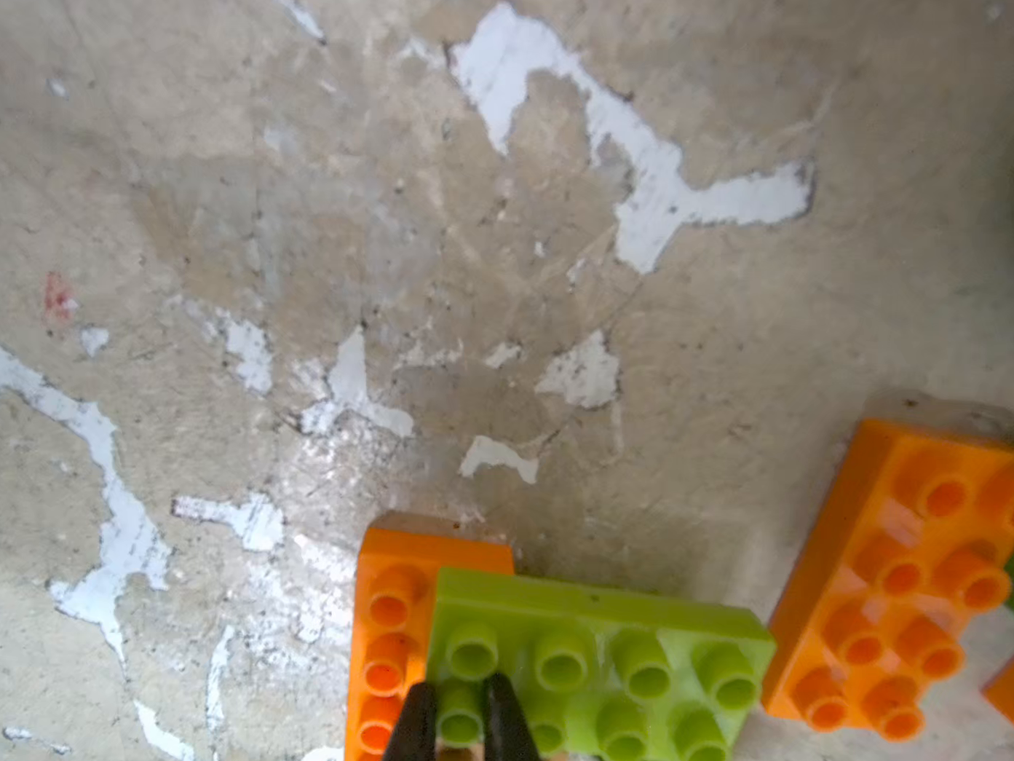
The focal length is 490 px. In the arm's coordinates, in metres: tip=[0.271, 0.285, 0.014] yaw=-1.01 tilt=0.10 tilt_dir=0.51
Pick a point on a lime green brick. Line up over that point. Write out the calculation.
Lime green brick: pixel (599, 673)
Going straight down, the gripper lands at: (458, 706)
Error right in the image ~ 0.027 m
Error up in the image ~ 0.007 m
Image right, in the arm's axes = (cos(yaw), sin(yaw)) = (cos(-1.01), sin(-1.01)) = (0.532, -0.847)
Image up, in the arm's axes = (-sin(yaw), cos(yaw)) = (0.847, 0.532)
Move = error right * image right + error up * image up = 0.027 * (0.532, -0.847) + 0.007 * (0.847, 0.532) = (0.020, -0.019) m
New position = tip + move = (0.271, 0.285) + (0.020, -0.019) = (0.291, 0.266) m
Length of the move = sqrt(0.020**2 + (-0.019)**2) = 0.028 m
Lined up already (within 0.02 m)? 0.028 >= 0.02, so no
